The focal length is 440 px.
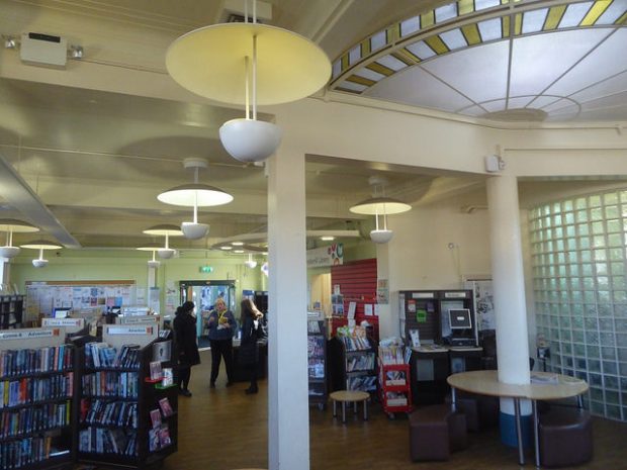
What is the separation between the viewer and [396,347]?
688 cm

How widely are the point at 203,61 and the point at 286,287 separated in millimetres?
2067

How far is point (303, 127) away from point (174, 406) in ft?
11.8

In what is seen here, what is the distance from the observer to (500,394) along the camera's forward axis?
15.5 feet

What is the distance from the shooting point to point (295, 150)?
3959mm

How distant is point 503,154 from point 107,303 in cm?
1403

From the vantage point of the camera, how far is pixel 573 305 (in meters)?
6.53

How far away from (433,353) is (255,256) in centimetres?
1084

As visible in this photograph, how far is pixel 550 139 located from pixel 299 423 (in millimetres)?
4455

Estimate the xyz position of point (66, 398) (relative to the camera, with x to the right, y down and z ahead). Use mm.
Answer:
(-2729, 1808, 4809)

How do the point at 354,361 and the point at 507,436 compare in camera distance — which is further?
the point at 354,361

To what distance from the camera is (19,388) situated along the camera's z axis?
460 cm

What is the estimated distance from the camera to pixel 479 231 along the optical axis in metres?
8.32

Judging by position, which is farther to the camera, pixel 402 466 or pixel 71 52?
pixel 402 466

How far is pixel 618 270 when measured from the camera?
6004mm

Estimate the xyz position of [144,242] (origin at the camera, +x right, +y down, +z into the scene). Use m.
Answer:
(-5.27, 0.22, 13.55)

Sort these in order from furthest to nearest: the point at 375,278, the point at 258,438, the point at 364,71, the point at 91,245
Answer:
1. the point at 91,245
2. the point at 375,278
3. the point at 258,438
4. the point at 364,71

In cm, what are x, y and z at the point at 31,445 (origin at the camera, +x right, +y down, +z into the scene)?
(-298, 223, 461)

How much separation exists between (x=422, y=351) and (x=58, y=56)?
6.12 metres

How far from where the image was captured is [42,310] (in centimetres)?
1459

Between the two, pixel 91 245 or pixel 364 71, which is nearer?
pixel 364 71

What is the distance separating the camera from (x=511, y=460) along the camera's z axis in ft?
16.0

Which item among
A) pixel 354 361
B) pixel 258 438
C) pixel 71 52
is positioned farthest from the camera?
pixel 354 361
